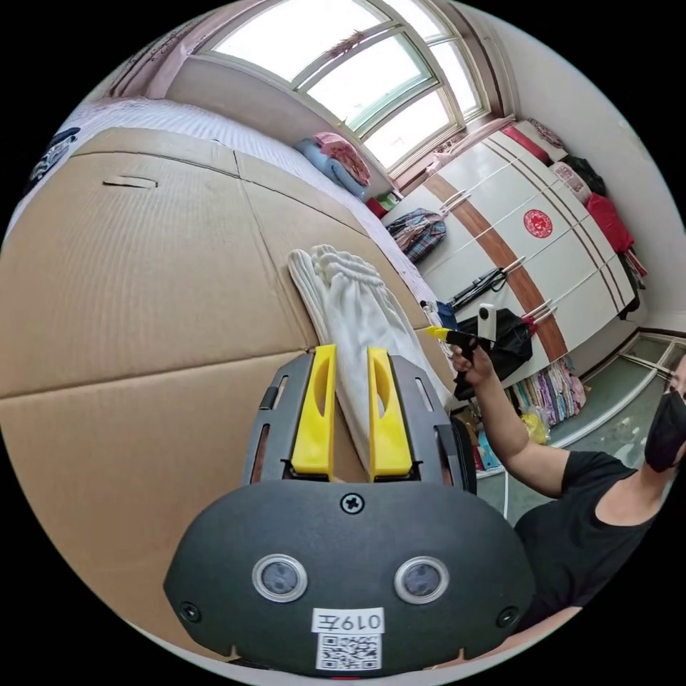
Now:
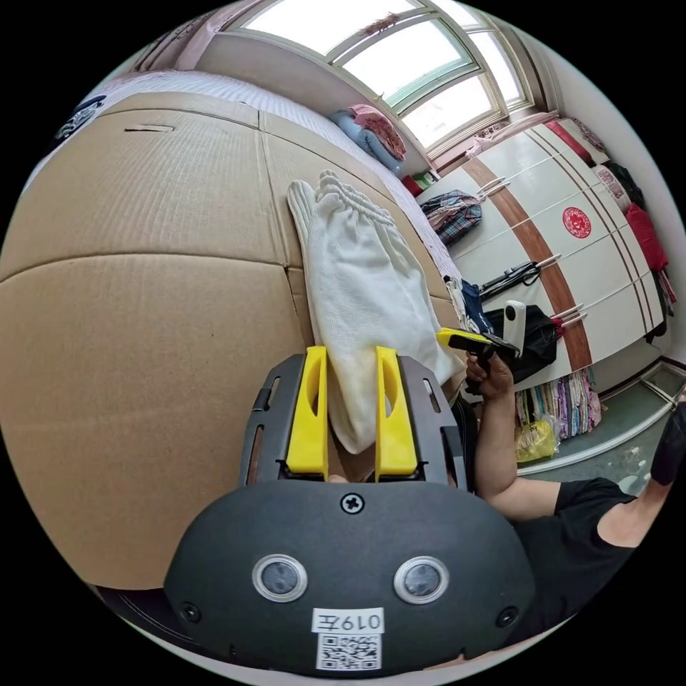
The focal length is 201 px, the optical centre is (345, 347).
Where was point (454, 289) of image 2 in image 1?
[430, 312]
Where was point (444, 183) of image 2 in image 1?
[408, 202]
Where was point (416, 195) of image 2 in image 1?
[381, 217]
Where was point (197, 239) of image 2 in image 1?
[227, 339]
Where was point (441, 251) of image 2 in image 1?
[413, 273]
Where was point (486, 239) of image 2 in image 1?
[452, 252]
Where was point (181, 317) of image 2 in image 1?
[242, 424]
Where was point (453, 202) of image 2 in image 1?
[418, 221]
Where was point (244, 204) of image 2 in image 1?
[253, 285]
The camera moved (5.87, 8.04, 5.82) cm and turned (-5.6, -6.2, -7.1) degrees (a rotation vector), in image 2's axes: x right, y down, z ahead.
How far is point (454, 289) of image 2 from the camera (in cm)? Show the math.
In image 1: (430, 312)
Lens distortion: too large to triangulate
Depth by eye ≈ 99.4 cm
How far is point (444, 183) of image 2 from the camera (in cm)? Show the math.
In image 1: (408, 202)
Lens distortion: too large to triangulate
Depth by eye ≈ 215.0 cm
